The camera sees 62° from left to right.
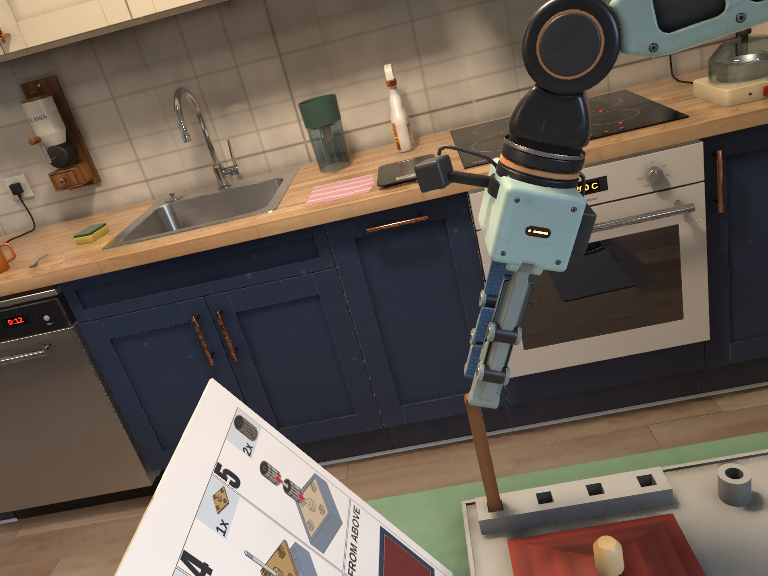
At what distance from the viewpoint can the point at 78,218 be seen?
237.3 cm

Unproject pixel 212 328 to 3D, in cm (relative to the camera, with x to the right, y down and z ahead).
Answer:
(-51.1, 12.1, 189.7)

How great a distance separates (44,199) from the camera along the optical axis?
2346 mm

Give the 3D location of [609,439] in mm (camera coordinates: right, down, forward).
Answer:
(696, 468, 1967)

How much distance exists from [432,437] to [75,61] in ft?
5.708

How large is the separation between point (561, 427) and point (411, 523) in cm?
150.0

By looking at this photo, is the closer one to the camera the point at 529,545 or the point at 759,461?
the point at 529,545

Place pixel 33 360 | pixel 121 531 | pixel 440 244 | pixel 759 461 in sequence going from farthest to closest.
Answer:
pixel 121 531 → pixel 33 360 → pixel 440 244 → pixel 759 461

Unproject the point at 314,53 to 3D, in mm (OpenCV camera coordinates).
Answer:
(-231, -779, 2117)

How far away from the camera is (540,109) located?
1.488 feet

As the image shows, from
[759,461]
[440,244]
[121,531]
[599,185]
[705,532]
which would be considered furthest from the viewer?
[121,531]

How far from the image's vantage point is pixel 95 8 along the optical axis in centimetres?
176.7

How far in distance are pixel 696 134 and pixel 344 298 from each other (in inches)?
40.15

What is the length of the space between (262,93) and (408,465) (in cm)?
134.1

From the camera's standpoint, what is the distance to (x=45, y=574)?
2025 mm

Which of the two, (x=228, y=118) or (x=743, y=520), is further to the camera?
(x=228, y=118)

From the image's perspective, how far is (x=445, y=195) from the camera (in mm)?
1672

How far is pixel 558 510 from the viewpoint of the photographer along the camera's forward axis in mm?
623

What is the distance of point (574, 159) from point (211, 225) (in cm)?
149.0

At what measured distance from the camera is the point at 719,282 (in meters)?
1.805

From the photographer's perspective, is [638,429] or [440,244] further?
[638,429]

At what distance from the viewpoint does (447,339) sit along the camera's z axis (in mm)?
1907

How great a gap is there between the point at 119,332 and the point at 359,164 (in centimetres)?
90.5
